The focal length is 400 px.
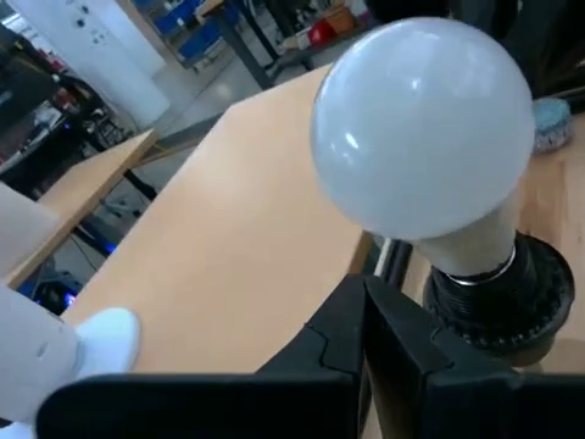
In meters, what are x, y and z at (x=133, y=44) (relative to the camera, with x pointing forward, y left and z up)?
(5.203, 2.008, 2.225)

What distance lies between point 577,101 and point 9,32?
98.85 inches

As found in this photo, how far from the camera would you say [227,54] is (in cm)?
551.3

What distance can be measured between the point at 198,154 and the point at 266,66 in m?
2.12

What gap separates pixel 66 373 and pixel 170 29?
5809 millimetres

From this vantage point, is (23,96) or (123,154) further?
(23,96)

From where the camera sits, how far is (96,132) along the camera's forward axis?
2.42 metres

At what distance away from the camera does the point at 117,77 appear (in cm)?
475.3

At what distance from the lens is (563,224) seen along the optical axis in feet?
1.18

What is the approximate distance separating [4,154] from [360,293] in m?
2.57

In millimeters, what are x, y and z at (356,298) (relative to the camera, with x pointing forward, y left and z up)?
(86, -14, -17)

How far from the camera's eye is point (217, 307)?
1.949 feet

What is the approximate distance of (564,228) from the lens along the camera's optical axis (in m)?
0.36

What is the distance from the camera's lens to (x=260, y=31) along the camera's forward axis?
311.0cm

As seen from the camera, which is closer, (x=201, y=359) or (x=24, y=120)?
(x=201, y=359)

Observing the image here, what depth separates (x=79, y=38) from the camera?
4455 millimetres

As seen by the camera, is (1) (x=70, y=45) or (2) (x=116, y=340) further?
(1) (x=70, y=45)

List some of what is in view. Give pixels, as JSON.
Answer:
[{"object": "black socket", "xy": [500, 293]}]
